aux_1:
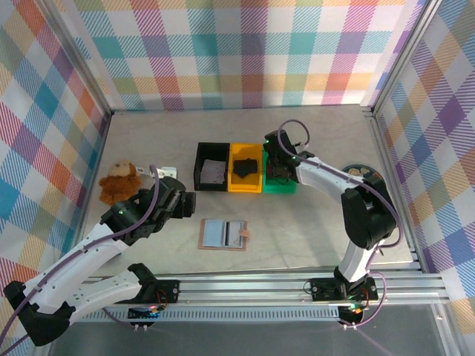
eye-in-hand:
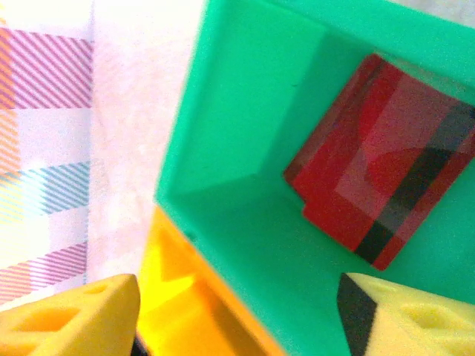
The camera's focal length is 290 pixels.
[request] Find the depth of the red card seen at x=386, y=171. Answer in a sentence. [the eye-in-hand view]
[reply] The red card seen at x=386, y=171 is at a depth of 5.7 in.
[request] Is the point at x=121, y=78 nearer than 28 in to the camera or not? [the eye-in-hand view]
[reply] Yes.
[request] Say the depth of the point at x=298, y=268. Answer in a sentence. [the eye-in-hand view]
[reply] The point at x=298, y=268 is at a depth of 5.7 in.
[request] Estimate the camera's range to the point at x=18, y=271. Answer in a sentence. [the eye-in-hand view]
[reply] The camera is separated from the point at x=18, y=271 by 18.3 in.
